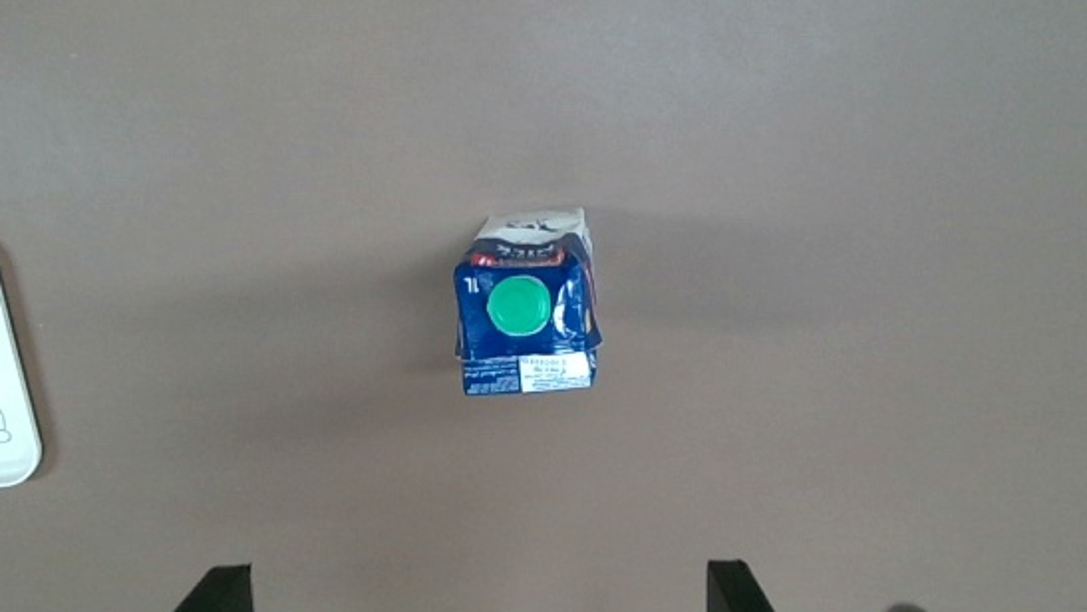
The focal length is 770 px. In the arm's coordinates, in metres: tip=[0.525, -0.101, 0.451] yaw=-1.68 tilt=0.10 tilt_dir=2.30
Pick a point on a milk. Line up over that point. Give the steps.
Milk: at (527, 322)
Spot straight below the gripper: (536, 320)
Error right in the picture ≈ -0.005 m
Error up in the picture ≈ -0.002 m
Picture right, in the arm's axes = (cos(yaw), sin(yaw)) = (cos(-1.68), sin(-1.68)) = (-0.109, -0.994)
Picture up, in the arm's axes = (-sin(yaw), cos(yaw)) = (0.994, -0.109)
Move = error right × picture right + error up × picture up = -0.005 × (-0.109, -0.994) + (-0.002) × (0.994, -0.109) = (-0.001, 0.005) m
Target = tip + move = (0.525, -0.101) + (-0.001, 0.005) = (0.524, -0.096) m
Distance to move = √((-0.001)² + 0.005²) = 0.005 m
Already lined up (within 0.02 m)? 0.005 < 0.02, so yes
